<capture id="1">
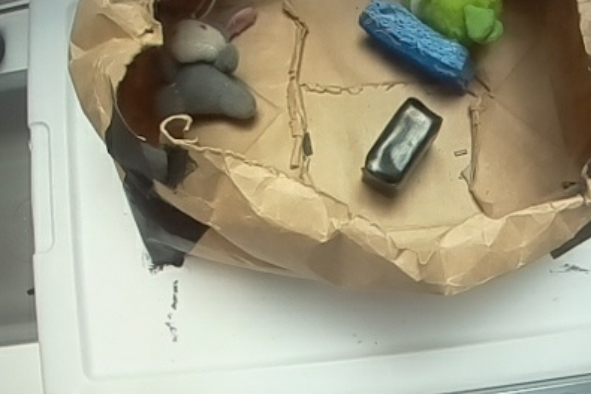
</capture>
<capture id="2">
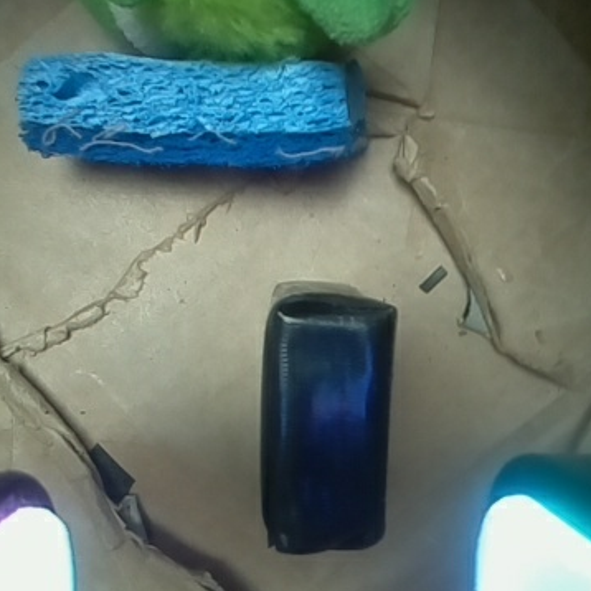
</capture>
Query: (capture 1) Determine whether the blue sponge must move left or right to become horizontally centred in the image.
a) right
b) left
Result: b)
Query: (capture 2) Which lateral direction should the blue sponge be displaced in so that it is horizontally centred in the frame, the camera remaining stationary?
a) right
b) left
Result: a)
